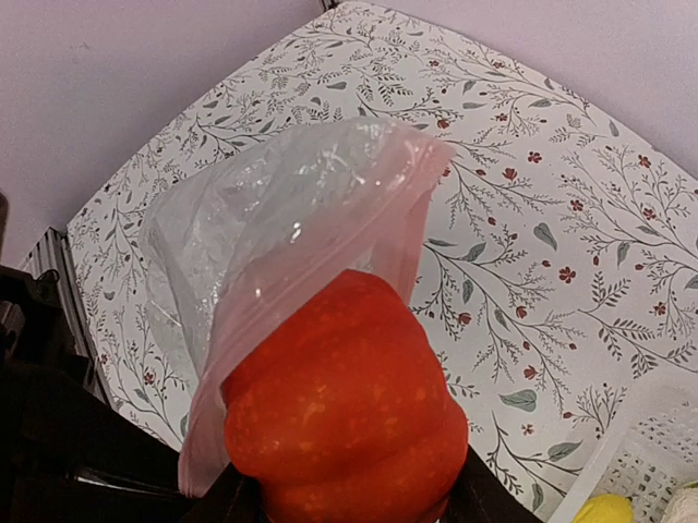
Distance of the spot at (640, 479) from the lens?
approx. 21.3 cm
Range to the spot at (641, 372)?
approx. 25.4 cm
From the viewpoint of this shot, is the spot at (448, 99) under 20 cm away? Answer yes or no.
no
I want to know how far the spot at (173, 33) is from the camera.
approx. 51.2 cm
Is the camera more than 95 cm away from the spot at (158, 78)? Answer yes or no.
no
